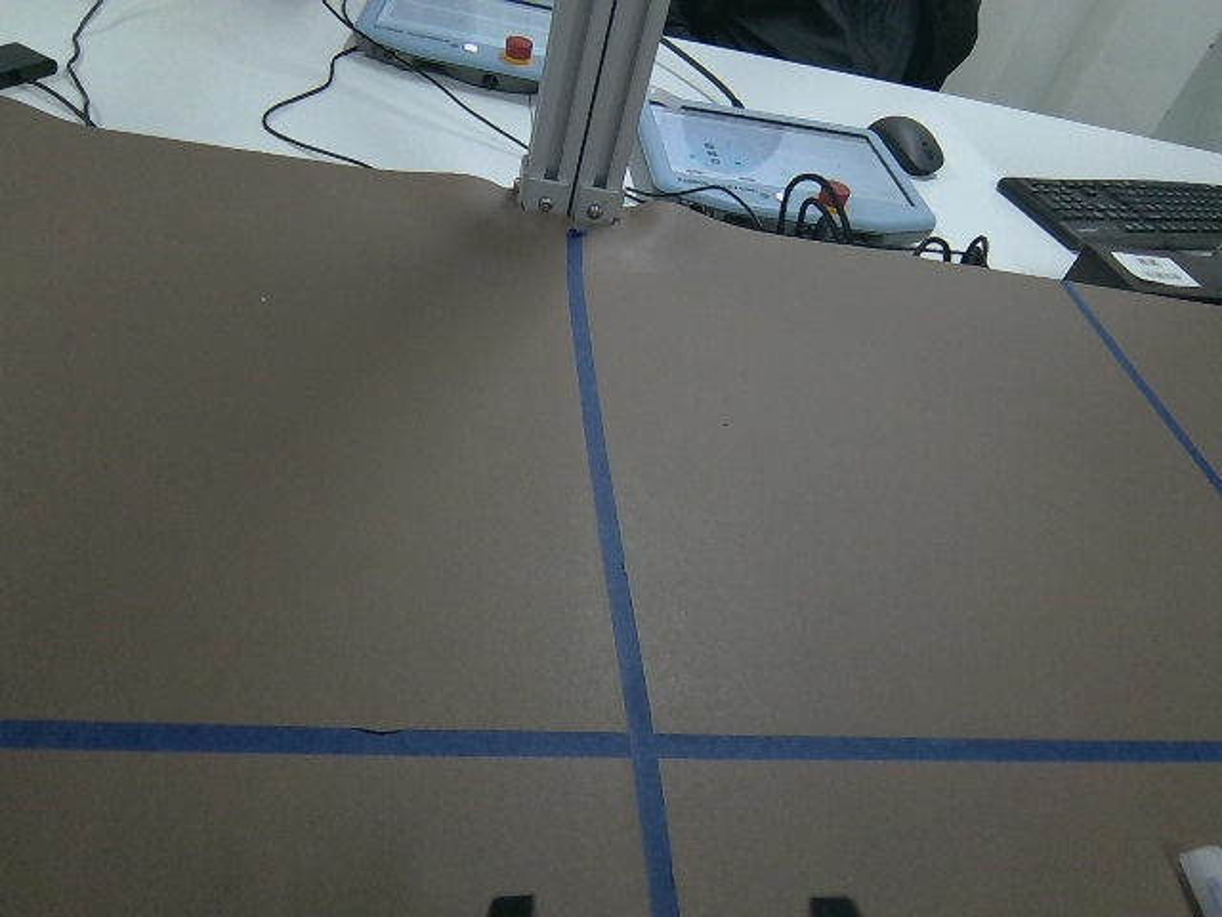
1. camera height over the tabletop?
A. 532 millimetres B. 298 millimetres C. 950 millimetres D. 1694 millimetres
B
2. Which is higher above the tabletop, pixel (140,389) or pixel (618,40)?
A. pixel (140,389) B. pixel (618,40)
B
